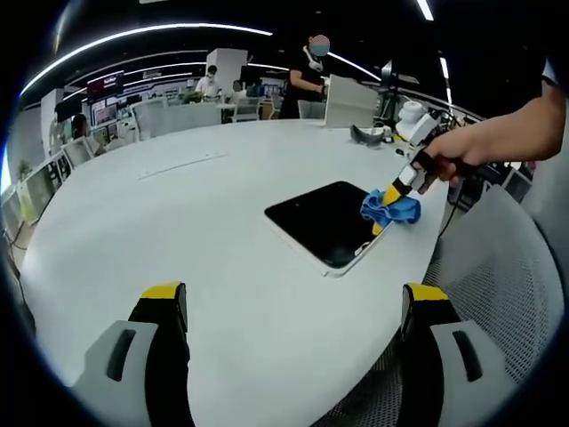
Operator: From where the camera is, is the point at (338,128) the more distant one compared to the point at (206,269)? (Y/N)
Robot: Y
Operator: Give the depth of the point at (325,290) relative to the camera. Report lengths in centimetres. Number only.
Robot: 20.8
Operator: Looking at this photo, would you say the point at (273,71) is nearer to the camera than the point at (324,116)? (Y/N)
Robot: N
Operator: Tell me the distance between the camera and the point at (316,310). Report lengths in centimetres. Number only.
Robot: 18.5
